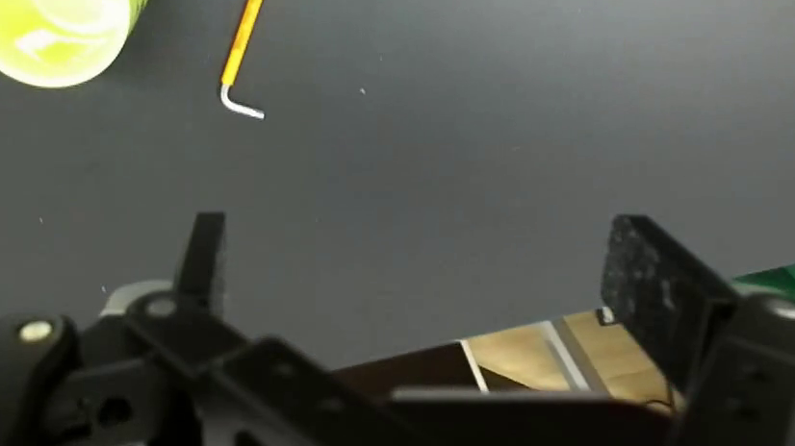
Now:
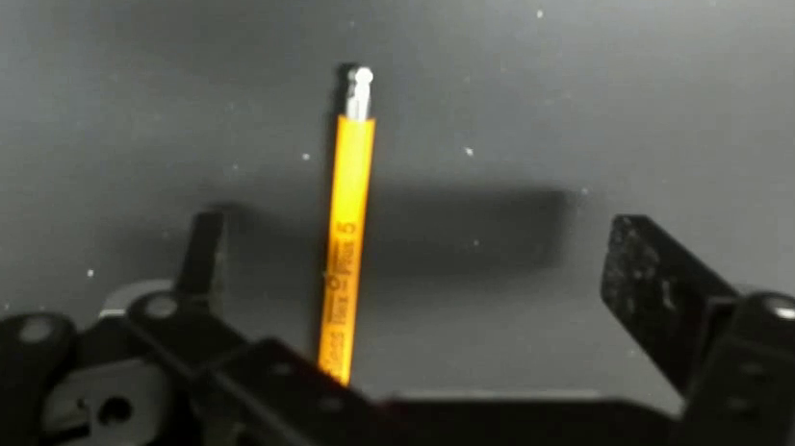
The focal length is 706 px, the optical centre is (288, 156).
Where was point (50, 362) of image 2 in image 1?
on the gripper
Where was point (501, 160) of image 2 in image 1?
out of view
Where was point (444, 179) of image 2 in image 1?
out of view
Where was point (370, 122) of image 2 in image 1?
out of view
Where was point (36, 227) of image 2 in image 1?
out of view
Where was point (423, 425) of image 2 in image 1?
on the gripper
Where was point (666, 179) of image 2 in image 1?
out of view
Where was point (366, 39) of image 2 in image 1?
out of view
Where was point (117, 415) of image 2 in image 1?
on the gripper
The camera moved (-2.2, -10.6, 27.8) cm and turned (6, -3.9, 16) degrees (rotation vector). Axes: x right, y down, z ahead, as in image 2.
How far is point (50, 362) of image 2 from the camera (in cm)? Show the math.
Same point in image 1: it moves with the camera, so can't triangulate
Estimated depth ≈ 10.1 cm
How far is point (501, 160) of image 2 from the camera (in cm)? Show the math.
Same point in image 1: out of view, so can't triangulate
Estimated depth ≈ 17.3 cm
